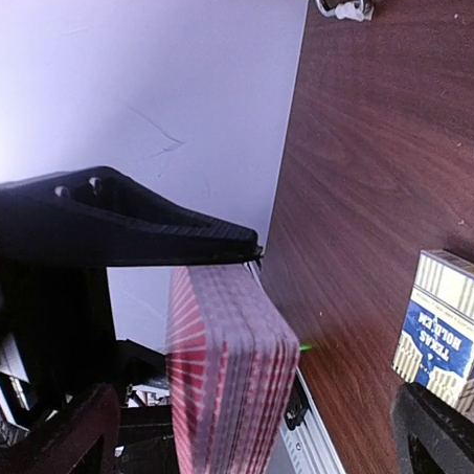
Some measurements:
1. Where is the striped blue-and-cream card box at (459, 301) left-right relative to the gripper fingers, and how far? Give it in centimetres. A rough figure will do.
12 cm right or so.
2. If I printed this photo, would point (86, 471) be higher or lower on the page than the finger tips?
In the photo, point (86, 471) appears lower than the finger tips.
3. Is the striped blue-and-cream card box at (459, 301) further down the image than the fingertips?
No.
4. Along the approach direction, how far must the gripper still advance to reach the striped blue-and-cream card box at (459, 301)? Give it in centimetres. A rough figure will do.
8 cm from the fingertips.
